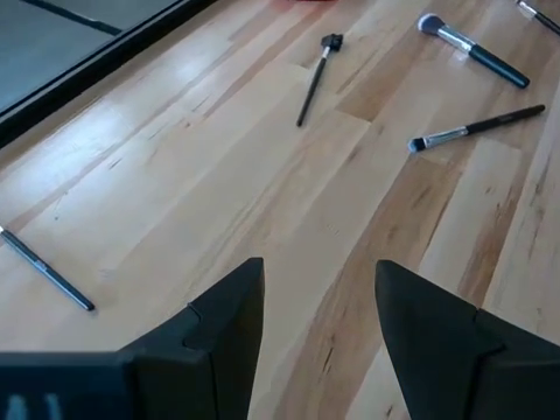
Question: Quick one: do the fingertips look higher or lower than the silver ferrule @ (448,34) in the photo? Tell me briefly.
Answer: The fingertips are lower in the photo.

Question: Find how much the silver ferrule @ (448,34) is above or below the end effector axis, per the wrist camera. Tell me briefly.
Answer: Roughly 3.9in up.

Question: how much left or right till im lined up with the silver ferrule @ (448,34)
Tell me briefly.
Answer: Roughly 6.2in right for the silver ferrule @ (448,34).

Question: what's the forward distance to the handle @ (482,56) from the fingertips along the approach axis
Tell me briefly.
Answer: 12.4in or so.

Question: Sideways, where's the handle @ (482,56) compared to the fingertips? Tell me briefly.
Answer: Close to 7.1in right.

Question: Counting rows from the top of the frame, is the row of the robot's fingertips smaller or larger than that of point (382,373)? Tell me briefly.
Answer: The row number is smaller for the robot's fingertips.

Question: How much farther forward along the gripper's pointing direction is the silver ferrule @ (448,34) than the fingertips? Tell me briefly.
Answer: 13.9in ahead.

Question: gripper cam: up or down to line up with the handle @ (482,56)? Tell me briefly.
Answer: Direction: up.

